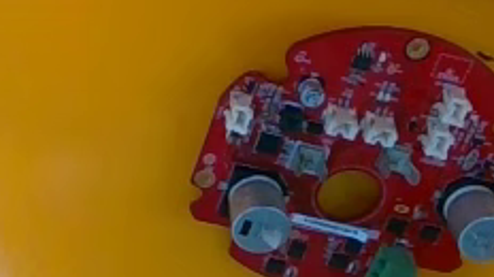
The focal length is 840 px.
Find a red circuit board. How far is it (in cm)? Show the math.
Location: (403, 77)
Edges: (217, 104), (444, 192)
Apparent size = sqrt((444 - 217)^2 + (192 - 104)^2) = 243 px
Actual size ≈ 7.1 cm
Distance = focal length * actual size / apparent size = 840 * 7.1 / 243 = 24.5 cm
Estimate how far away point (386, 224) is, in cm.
24.6
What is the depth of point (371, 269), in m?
0.250
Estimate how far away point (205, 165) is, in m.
0.237
